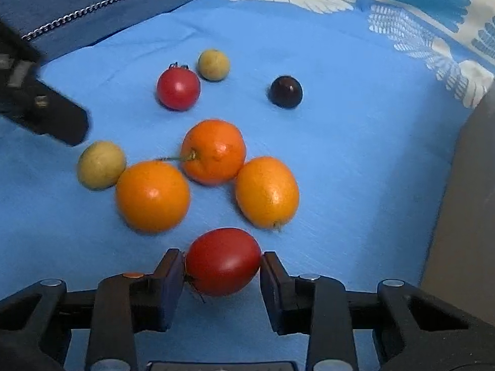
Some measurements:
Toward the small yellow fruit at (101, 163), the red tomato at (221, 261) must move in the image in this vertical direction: up.
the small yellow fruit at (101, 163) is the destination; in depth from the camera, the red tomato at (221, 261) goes farther
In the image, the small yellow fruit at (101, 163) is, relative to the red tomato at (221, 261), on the left.
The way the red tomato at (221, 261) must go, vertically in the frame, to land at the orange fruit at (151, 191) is up.
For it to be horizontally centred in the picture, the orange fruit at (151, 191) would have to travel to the right.
